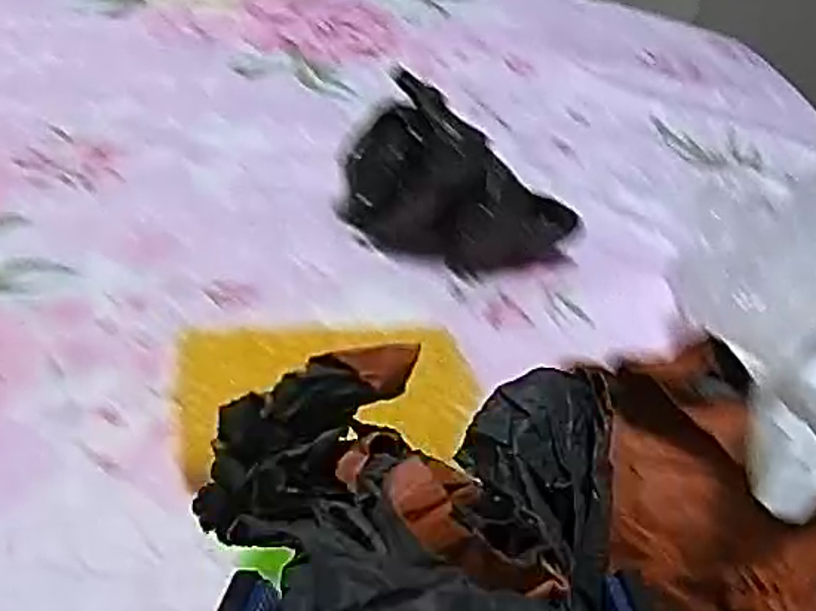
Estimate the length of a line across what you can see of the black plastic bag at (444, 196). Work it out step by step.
True span ≈ 5.0 cm
Opposite edges: (396, 252), (490, 145)
Span in the image = √((490 - 396)² + (252 - 145)²) = 142 px
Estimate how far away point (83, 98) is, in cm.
34.3
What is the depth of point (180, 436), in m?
0.221
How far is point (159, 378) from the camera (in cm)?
24.7
